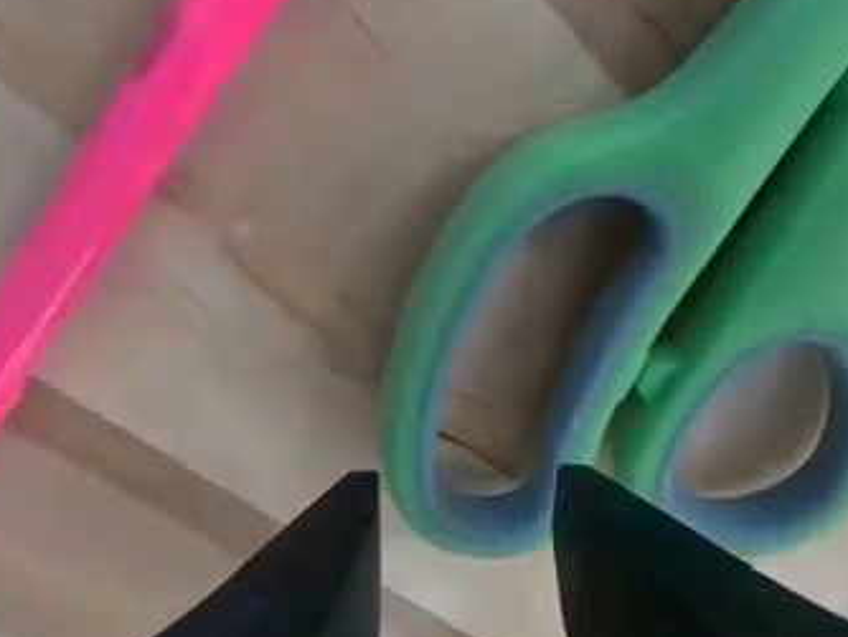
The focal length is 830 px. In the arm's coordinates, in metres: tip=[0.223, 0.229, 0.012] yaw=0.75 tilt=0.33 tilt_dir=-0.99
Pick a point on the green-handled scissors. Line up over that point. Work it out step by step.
Green-handled scissors: at (790, 140)
Going straight down, the gripper lands at: (465, 398)
Gap right in the picture ≈ 0.032 m
Gap up in the picture ≈ 0.045 m
Picture right, in the arm's axes = (cos(yaw), sin(yaw)) = (cos(0.75), sin(0.75)) = (0.732, 0.682)
Picture up, in the arm's axes = (-sin(yaw), cos(yaw)) = (-0.682, 0.732)
Move = gap right * picture right + gap up * picture up = 0.032 * (0.732, 0.682) + 0.045 * (-0.682, 0.732) = (-0.007, 0.055) m
New position = tip + move = (0.223, 0.229) + (-0.007, 0.055) = (0.216, 0.284) m
Length of the move = sqrt((-0.007)^2 + 0.055^2) = 0.055 m
Lined up before the move (within 0.02 m)? 0.055 >= 0.02, so no
